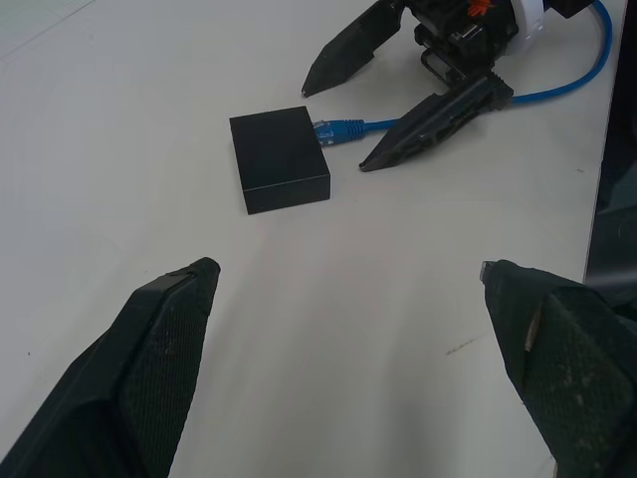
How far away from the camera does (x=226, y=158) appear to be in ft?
0.731

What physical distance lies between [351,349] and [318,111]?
0.147 m

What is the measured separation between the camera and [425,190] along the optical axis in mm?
206

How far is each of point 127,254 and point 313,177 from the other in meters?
0.097

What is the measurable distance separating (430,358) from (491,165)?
115 mm

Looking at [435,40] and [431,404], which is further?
[435,40]

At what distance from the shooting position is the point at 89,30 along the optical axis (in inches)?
11.73

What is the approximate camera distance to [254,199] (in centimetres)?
19.4

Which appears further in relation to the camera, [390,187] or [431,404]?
[390,187]

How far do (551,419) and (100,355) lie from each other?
8.0 cm

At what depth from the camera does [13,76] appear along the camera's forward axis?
10.55 inches

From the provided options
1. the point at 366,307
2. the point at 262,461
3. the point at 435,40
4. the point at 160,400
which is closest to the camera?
the point at 160,400

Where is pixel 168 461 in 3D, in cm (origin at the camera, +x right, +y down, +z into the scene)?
(-2.8, 4.1, 7.2)

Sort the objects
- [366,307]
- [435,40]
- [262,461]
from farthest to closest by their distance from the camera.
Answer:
[435,40], [366,307], [262,461]

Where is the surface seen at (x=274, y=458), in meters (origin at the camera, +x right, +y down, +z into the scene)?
(-0.016, 0.078, 0.138)

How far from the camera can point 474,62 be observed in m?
0.204

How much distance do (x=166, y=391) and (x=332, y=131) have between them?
17.7 centimetres

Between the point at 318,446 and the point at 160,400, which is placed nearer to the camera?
the point at 160,400

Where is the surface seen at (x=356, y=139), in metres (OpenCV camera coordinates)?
(0.022, -0.058, 0.227)

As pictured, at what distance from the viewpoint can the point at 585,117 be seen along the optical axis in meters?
0.236

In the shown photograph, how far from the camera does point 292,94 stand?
9.83 inches

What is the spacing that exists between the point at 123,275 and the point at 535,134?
0.236 metres

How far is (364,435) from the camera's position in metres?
0.146
